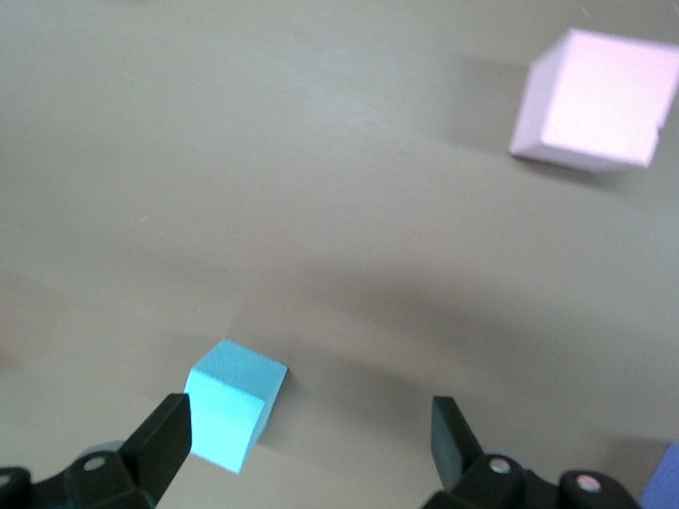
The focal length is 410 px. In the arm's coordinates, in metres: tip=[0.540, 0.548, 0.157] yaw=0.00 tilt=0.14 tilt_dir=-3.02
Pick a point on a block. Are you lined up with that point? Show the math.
Block: pixel (234, 382)
Where the gripper would land: (354, 304)
Gap right in the image: about -0.082 m
Gap up in the image: about -0.048 m
Image right, in the arm's axes = (cos(yaw), sin(yaw)) = (cos(0.00), sin(0.00)) = (1.000, 0.000)
Image up, in the arm's axes = (-sin(yaw), cos(yaw)) = (0.000, 1.000)
Move = gap right * image right + gap up * image up = -0.082 * (1.000, 0.000) + (-0.048) * (0.000, 1.000) = (-0.082, -0.048) m
Target = tip + move = (0.540, 0.548) + (-0.082, -0.048) = (0.458, 0.500) m
Length of the move = sqrt((-0.082)^2 + (-0.048)^2) = 0.095 m
Lined up (within 0.02 m)? 0.095 >= 0.02, so no
